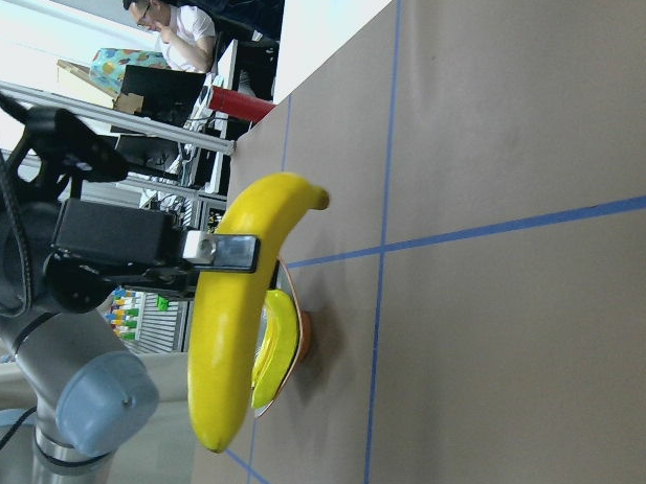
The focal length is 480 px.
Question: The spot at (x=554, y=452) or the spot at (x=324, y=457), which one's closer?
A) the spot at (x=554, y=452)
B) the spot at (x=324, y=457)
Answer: A

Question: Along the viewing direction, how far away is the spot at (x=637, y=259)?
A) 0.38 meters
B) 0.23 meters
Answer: A

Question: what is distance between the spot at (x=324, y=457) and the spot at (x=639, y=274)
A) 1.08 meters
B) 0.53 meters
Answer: B

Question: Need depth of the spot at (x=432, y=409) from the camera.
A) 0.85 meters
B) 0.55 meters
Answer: B

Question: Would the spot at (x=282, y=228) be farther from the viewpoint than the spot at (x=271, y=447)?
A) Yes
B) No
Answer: B

